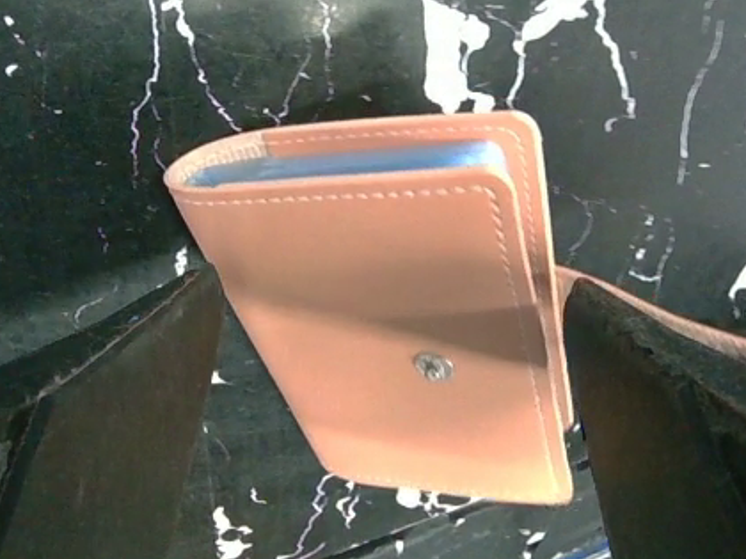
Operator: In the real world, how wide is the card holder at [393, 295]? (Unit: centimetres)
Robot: 7.1
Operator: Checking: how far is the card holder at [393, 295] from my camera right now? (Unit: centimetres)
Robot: 14.4
